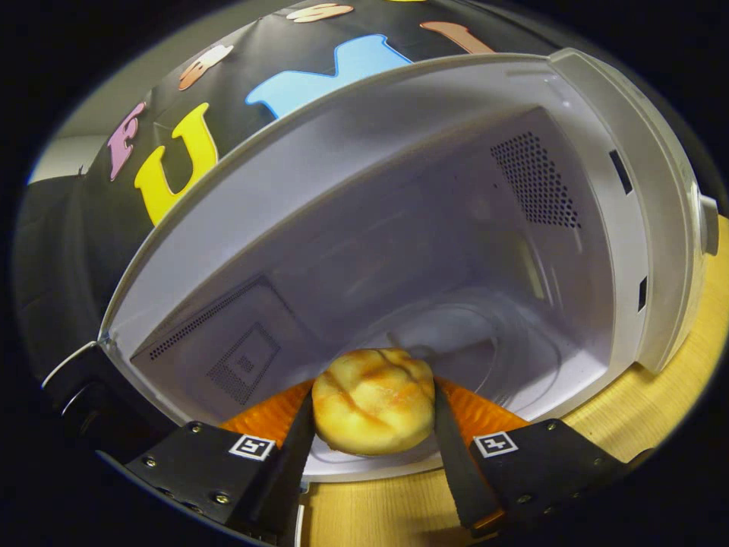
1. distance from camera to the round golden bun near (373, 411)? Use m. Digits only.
0.10
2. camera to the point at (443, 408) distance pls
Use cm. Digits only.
10
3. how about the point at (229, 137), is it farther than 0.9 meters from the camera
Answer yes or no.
No
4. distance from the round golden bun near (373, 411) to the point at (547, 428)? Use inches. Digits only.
3
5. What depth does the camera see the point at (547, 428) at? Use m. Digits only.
0.05
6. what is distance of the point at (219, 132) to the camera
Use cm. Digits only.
36
